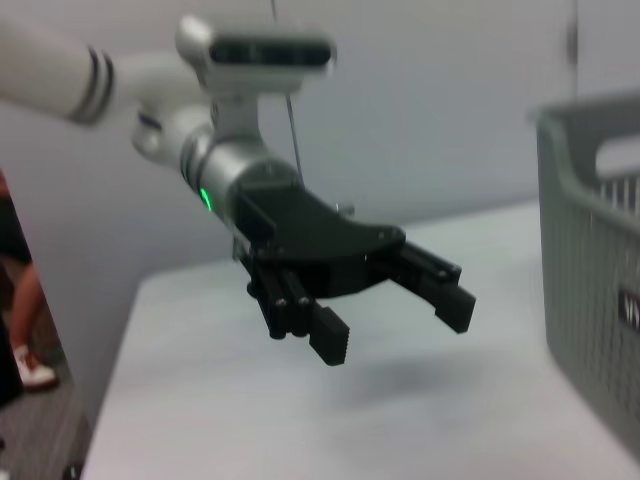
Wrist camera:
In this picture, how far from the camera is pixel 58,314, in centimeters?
Approximately 87.6 cm
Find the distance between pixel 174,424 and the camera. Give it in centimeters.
Approximately 45.0 cm
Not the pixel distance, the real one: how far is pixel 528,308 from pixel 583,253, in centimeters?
Approximately 15.2 cm
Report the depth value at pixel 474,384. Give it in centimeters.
Approximately 43.7 cm
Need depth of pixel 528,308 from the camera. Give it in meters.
Approximately 0.525 m
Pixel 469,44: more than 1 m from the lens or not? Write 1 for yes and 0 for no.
0
